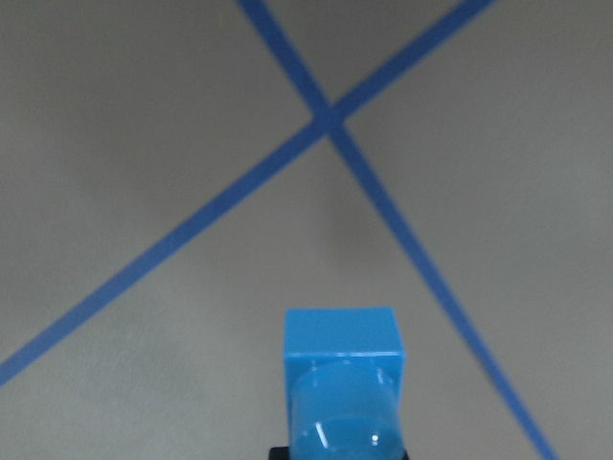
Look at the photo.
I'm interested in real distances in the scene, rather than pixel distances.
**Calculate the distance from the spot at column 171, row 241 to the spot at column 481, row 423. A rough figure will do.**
0.24 metres.

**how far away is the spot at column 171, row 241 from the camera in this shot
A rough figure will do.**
0.24 metres.

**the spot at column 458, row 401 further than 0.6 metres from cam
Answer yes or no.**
No.

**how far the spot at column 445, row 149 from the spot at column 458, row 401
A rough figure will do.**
0.17 metres.

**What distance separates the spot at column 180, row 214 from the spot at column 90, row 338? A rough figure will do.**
0.09 metres.

